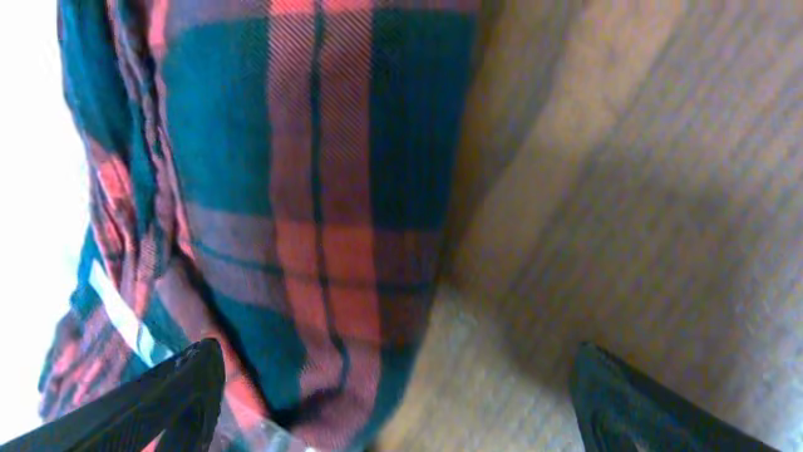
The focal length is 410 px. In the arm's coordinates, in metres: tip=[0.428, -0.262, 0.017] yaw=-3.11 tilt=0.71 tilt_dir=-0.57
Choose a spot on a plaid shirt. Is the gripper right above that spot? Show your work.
Plaid shirt: pixel (266, 111)
Where the gripper would land: (448, 344)
Gap right in the image ~ -0.033 m
Gap up in the image ~ 0.062 m
Image right, in the arm's axes = (cos(yaw), sin(yaw)) = (cos(-3.11), sin(-3.11)) = (-1.000, -0.032)
Image up, in the arm's axes = (-sin(yaw), cos(yaw)) = (0.032, -1.000)
Move = gap right * image right + gap up * image up = -0.033 * (-1.000, -0.032) + 0.062 * (0.032, -1.000) = (0.035, -0.061) m
Goal = tip + move = (0.428, -0.262) + (0.035, -0.061) = (0.463, -0.323) m
Length of the move = sqrt(0.035**2 + (-0.061)**2) = 0.070 m
Lined up (within 0.02 m)? 0.070 >= 0.02, so no
